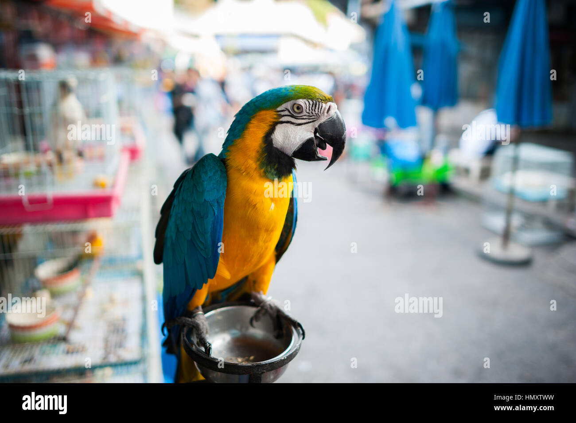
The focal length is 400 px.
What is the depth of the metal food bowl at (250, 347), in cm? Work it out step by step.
Opposite edges: (181, 342), (302, 342)
Real span ~ 36.8 cm
Span in pixels = 302 - 181 = 121 px
Distance from the camera = focal length * real span / span in pixels = 400 * 36.8 / 121 = 121.7 cm
